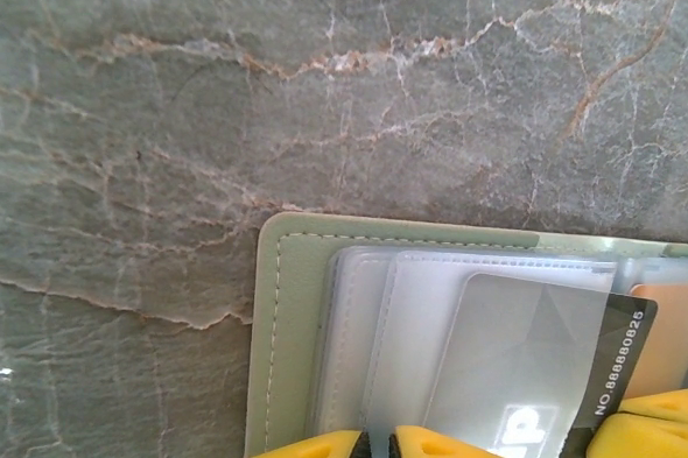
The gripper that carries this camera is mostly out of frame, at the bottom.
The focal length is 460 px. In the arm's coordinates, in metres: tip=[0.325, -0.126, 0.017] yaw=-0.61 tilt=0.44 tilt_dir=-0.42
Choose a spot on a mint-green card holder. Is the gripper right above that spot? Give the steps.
Mint-green card holder: pixel (286, 335)
Spot straight below the gripper: (373, 446)
Offset right in the image ≈ -0.013 m
Offset up in the image ≈ 0.025 m
Image right, in the arm's axes = (cos(yaw), sin(yaw)) = (cos(-0.61), sin(-0.61)) = (0.820, -0.573)
Image up, in the arm's axes = (-sin(yaw), cos(yaw)) = (0.573, 0.820)
Move = offset right × image right + offset up × image up = -0.013 × (0.820, -0.573) + 0.025 × (0.573, 0.820) = (0.004, 0.028) m
Goal = tip + move = (0.325, -0.126) + (0.004, 0.028) = (0.329, -0.098) m
Distance to move = √(0.004² + 0.028²) = 0.028 m
Lined up (within 0.02 m)? 0.028 ≥ 0.02, so no
